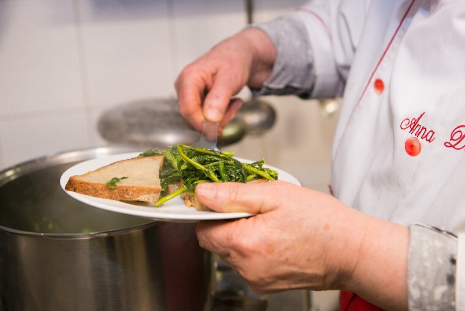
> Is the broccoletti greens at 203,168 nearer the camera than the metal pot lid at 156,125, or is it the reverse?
The broccoletti greens.
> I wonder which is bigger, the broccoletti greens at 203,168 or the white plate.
The white plate.
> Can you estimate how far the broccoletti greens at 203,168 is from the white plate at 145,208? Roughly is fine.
3 in.
